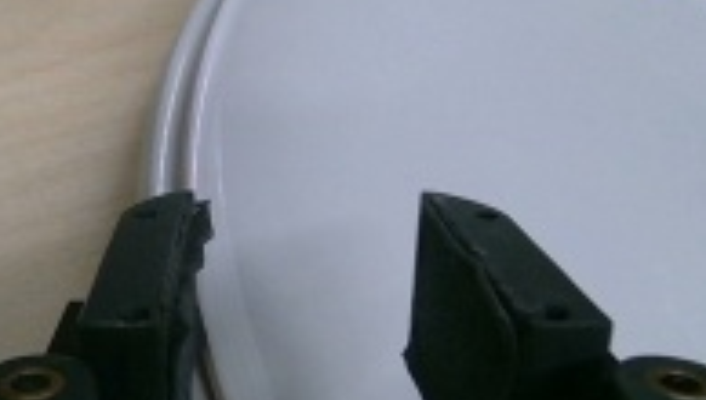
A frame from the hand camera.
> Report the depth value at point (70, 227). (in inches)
Close to 5.3 inches.
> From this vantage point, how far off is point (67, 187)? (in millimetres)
Its depth is about 138 millimetres.
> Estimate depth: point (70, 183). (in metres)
0.139 metres.
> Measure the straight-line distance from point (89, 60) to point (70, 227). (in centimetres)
That's roughly 3.7 centimetres.
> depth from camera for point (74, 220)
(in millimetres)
Somewhere near 136 millimetres.
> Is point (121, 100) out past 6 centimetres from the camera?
Yes
